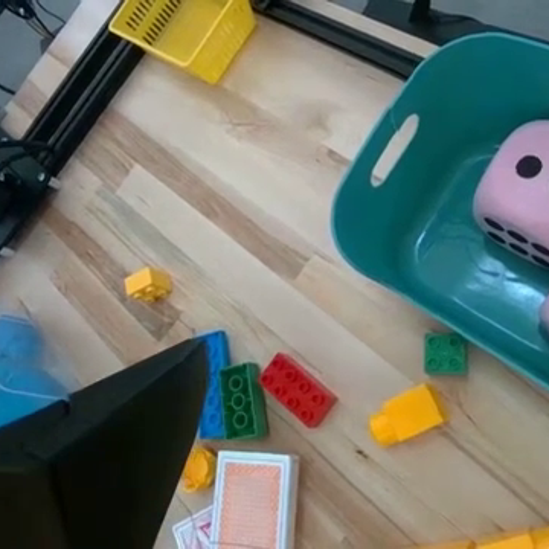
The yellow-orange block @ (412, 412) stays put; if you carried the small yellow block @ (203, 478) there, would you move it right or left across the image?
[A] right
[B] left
A
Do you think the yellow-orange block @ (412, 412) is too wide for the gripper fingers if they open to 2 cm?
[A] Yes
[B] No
A
